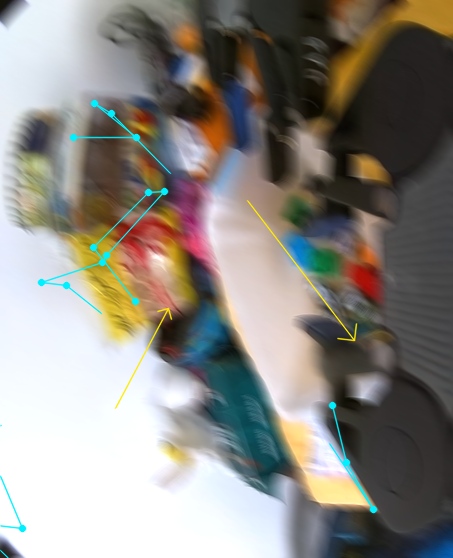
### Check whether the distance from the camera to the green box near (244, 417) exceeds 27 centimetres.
Yes

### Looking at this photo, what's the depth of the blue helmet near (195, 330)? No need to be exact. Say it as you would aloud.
Forty-four centimetres

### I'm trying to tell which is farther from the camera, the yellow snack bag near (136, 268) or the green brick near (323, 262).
The yellow snack bag

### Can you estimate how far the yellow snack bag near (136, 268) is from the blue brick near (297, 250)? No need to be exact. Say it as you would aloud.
Twenty-nine centimetres

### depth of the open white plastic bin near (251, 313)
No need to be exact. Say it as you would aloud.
Twenty-seven centimetres

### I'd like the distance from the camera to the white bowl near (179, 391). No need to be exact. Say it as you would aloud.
Forty-five centimetres

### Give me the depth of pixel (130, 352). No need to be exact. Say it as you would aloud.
Fifty-one centimetres

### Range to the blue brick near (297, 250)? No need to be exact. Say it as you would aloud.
Thirty-four centimetres

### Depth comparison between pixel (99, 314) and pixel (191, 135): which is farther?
Pixel (99, 314)

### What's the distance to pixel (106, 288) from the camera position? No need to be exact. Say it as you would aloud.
Forty-six centimetres

